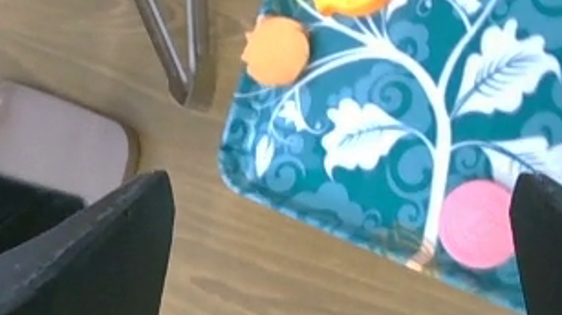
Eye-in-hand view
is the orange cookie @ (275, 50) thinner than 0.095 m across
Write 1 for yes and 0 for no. 1
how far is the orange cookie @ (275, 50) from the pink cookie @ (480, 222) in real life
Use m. around 0.16 m
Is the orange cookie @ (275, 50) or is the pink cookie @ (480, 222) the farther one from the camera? the orange cookie
